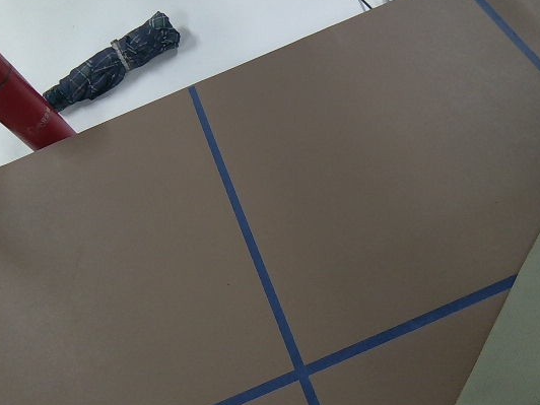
> Estimate the camera's range to point (300,300). (in inches) Digits only.
19.6
> For this image, determine the depth of point (64,156). (in inches) Digits only.
24.9
> What's the depth to point (205,370) in inches? Digits only.
19.0
> What's the 3D distance point (339,193) to point (381,213) in inches? Digits only.
2.1
> How far is point (381,213) from me, looking through this camera in inches? Digits only.
20.6
> What's the distance from my viewpoint to point (537,238) in inches? Digits only.
19.0
> Point (64,156) and point (300,300): distance in inches? Digits only.
14.7
> Depth reading at point (472,269) in inches? Digits only.
18.9
